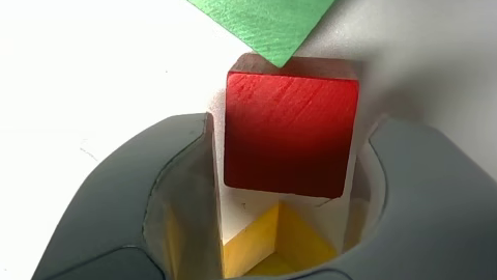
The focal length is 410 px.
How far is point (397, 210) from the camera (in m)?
0.074
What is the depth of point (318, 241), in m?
0.182
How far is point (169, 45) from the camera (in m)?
0.166
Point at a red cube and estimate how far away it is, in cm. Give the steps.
Location: (289, 122)
Edges: (226, 117), (352, 131)
Apparent size = √((352 - 226)² + (131 - 117)²) = 127 px
Actual size ≈ 3.8 cm
Depth = focal length × actual size / apparent size = 410 × 3.8 / 127 = 12.3 cm
